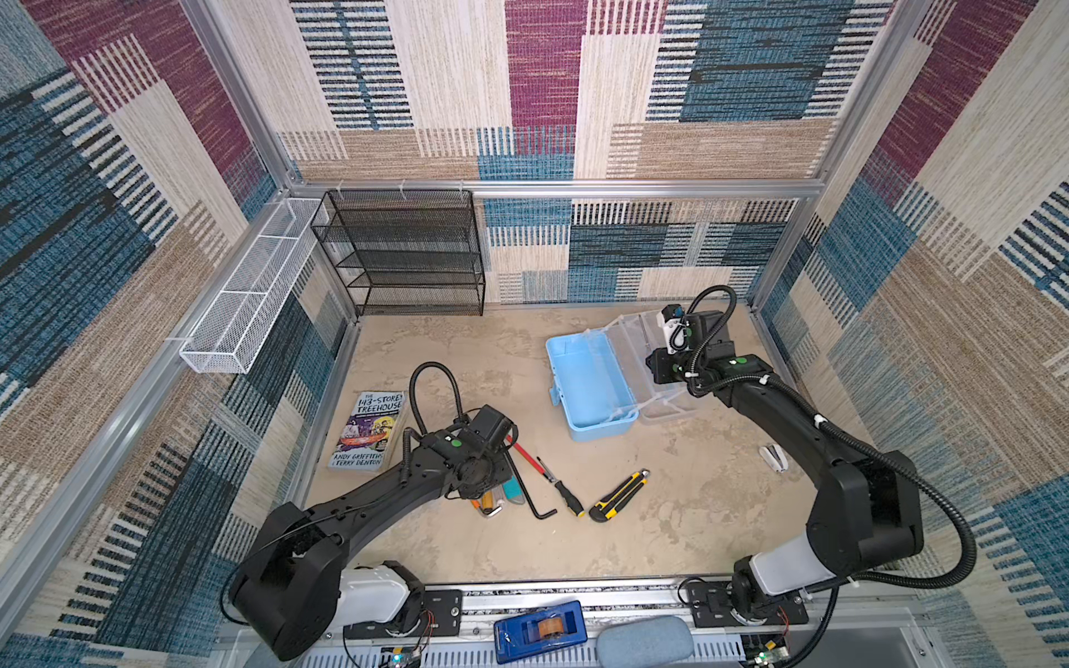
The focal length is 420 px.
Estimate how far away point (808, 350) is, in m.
1.051
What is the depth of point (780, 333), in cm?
117.3
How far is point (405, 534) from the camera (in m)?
0.840
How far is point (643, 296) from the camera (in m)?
1.268
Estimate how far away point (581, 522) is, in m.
0.847
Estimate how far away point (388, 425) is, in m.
0.964
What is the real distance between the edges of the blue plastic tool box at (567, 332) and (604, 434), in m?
0.282
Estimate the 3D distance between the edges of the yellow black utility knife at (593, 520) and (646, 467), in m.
0.164
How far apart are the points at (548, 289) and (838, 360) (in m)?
0.736
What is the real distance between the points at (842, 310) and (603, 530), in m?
0.703
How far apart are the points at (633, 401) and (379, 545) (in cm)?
60.1
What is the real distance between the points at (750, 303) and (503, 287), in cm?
73.6
